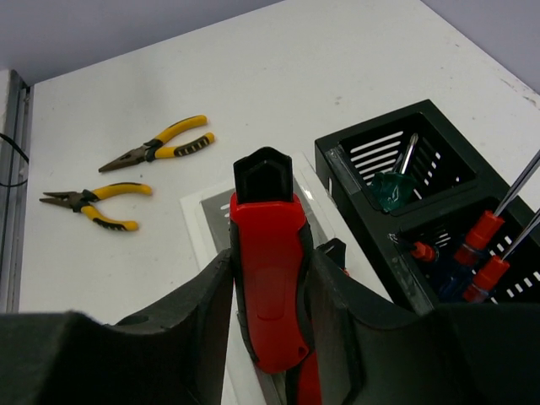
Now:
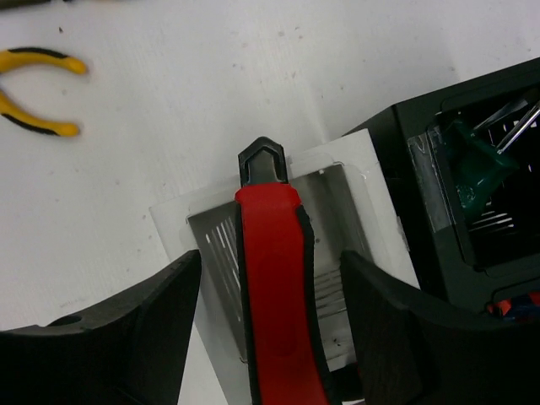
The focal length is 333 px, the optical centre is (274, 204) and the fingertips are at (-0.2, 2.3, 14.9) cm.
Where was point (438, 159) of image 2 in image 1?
[344, 158]
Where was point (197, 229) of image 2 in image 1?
[206, 209]
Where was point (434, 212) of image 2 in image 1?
[348, 184]
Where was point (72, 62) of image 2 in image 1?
[144, 187]
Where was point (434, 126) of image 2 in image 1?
[338, 144]
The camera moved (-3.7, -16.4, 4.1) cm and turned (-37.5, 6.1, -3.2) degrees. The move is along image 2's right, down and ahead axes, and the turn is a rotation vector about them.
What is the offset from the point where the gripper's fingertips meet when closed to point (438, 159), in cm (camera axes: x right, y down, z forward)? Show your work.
Match in image 1: (344, 158)
Lens distortion: small
Corrected for the turn = (344, 158) rotated by (37.5, -6.1, 3.2) degrees = (338, -123)
Shift in y = -123 - 159 = -282 px
Pixels from centre = -123 - 204 = -327 px
Depth = (focal length * move down - pixels from centre * move ahead) / shift = (333 * (-16.4) - (-327) * 4.1) / (-282) = (-5461.2 - (-1340.7)) / (-282) = -4120.5 / (-282) = 14.6 cm
Right of the camera = (x - centre x) * depth / focal length = (438 - 274) * 14.6 / 333 = 7.2 cm
Down from the camera = (y - centre y) * depth / focal length = (159 - 204) * 14.6 / 333 = -2.0 cm
Offset = (right, down, depth) - fingertips = (7.2, -2.0, 14.6) - (-0.2, 2.3, 14.9) = (7.4, -4.3, -0.3) cm
If I closed now, would that point be between the fingertips? no
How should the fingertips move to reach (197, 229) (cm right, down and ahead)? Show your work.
Match in image 1: (206, 209)
Lens distortion: small
Corrected for the turn = (206, 209) rotated by (37.5, -6.1, 3.2) degrees = (151, -55)
Shift in y = -55 - 229 = -284 px
Pixels from centre = -55 - 204 = -259 px
Depth = (focal length * move down - pixels from centre * move ahead) / shift = (333 * (-16.4) - (-259) * 4.1) / (-284) = (-5461.2 - (-1061.9)) / (-284) = -4399.3 / (-284) = 15.5 cm
Right of the camera = (x - centre x) * depth / focal length = (197 - 274) * 15.5 / 333 = -3.6 cm
Down from the camera = (y - centre y) * depth / focal length = (229 - 204) * 15.5 / 333 = 1.2 cm
Offset = (right, down, depth) - fingertips = (-3.6, 1.2, 15.5) - (-0.2, 2.3, 14.9) = (-3.4, -1.1, 0.6) cm
If I closed now, would that point be between the fingertips? maybe
